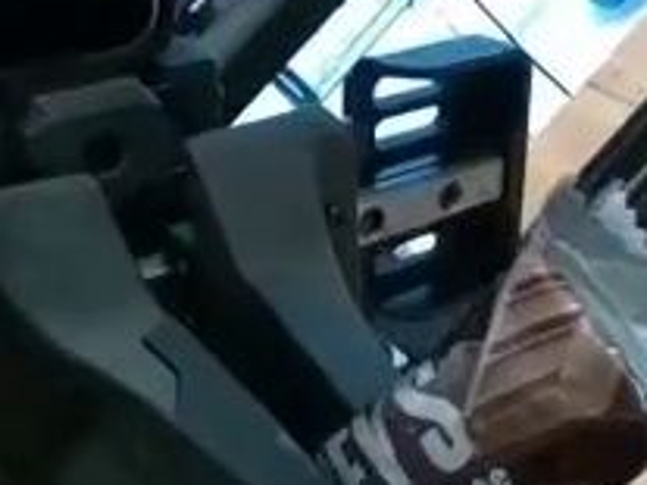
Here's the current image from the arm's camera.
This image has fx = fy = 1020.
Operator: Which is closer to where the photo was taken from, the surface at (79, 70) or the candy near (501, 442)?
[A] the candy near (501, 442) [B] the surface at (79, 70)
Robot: A
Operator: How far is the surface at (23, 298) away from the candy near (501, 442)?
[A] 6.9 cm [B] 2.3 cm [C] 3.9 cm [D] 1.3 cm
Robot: A
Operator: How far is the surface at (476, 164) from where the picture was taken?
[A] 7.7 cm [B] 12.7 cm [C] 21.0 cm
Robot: C
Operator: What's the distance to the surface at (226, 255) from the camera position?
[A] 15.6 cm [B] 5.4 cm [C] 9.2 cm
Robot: A
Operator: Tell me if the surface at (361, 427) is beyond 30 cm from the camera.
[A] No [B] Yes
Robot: A
